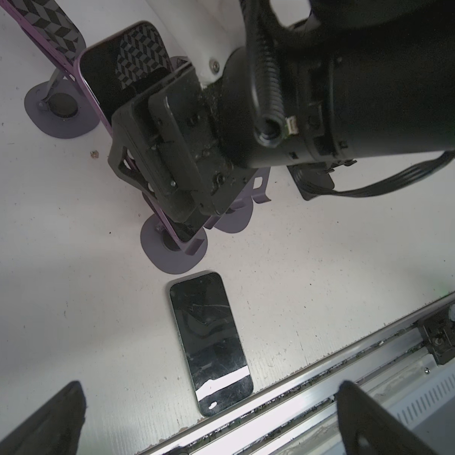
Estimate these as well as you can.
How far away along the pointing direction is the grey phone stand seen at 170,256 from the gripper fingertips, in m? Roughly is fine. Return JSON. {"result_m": 0.22}
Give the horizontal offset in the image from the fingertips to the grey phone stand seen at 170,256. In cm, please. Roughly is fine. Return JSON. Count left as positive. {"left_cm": 4}
